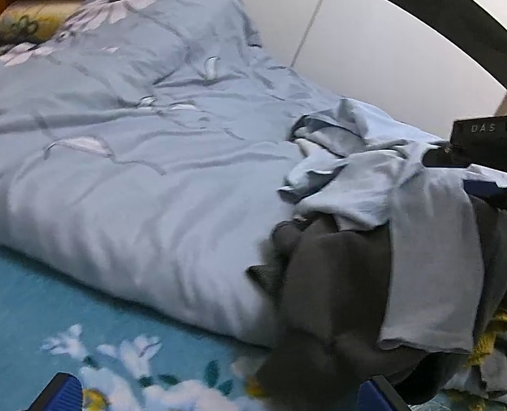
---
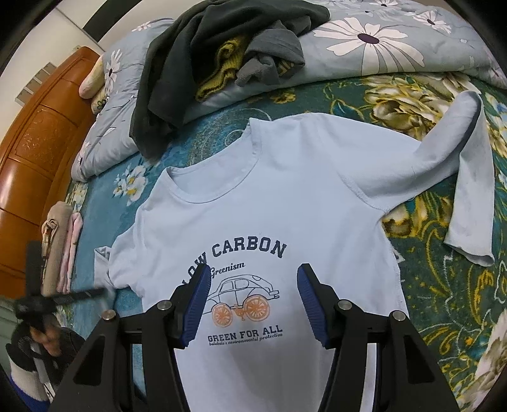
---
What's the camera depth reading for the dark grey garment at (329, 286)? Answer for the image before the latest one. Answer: The camera is 21.4 centimeters from the dark grey garment at (329, 286).
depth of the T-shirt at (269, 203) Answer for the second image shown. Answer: The depth is 20.7 centimeters.
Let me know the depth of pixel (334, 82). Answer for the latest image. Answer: About 23.5 centimeters.
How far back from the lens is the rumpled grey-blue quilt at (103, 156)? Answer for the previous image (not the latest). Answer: The camera is 28.7 centimeters from the rumpled grey-blue quilt at (103, 156).
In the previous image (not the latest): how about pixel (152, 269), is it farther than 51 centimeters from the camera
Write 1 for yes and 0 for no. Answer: 0
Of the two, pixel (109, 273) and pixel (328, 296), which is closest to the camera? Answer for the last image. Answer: Pixel (328, 296) is closest.
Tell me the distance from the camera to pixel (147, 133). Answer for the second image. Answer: Maybe 28.7 centimeters.
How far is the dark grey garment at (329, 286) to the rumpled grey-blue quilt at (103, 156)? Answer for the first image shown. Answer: Around 22.7 centimeters.
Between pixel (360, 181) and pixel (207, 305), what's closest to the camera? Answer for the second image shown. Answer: Closer: pixel (360, 181)
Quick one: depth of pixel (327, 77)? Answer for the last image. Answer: 23.2 centimeters or so.
